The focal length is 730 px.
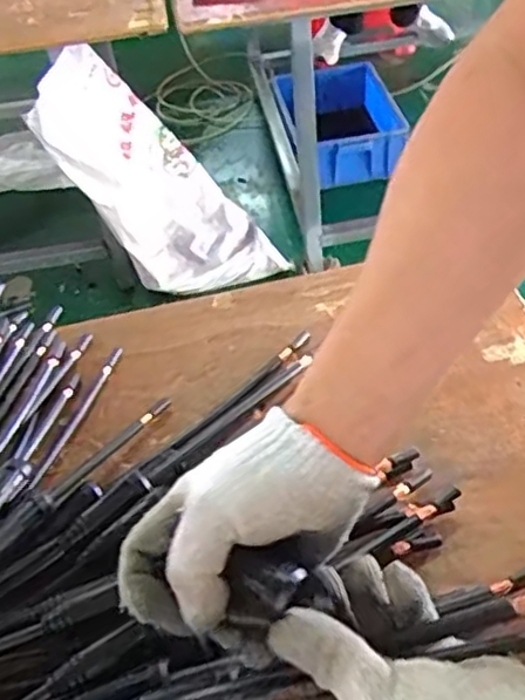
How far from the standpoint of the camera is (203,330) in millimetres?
780

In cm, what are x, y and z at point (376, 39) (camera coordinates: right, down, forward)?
(42.5, -115.5, 263.8)

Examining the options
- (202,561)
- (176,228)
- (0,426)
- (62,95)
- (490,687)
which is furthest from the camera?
(176,228)

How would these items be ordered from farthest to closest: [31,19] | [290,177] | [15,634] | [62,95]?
[290,177]
[62,95]
[31,19]
[15,634]

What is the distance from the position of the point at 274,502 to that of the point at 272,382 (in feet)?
1.069

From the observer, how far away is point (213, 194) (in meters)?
1.917

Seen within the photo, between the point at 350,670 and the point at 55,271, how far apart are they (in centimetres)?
172.7

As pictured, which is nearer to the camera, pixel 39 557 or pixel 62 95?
pixel 39 557

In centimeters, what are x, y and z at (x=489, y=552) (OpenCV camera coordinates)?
(17.8, 15.8, 58.2)

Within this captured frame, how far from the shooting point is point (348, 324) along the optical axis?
398 mm

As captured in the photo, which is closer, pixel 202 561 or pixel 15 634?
pixel 202 561

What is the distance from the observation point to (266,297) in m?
0.805

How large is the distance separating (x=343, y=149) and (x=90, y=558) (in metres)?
1.733

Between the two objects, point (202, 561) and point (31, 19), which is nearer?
point (202, 561)

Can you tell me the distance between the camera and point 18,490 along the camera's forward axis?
1.971 feet

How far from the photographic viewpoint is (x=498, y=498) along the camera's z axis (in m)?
0.610

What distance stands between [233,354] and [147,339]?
0.323ft

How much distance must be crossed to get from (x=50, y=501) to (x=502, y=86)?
1.514 ft

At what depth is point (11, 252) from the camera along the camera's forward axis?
1919 millimetres

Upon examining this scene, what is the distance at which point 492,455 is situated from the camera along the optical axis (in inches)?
25.10

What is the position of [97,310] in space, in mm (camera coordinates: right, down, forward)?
(-433, -108, 1938)

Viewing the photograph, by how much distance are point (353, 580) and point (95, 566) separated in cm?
24.6

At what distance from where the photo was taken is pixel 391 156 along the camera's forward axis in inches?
86.14
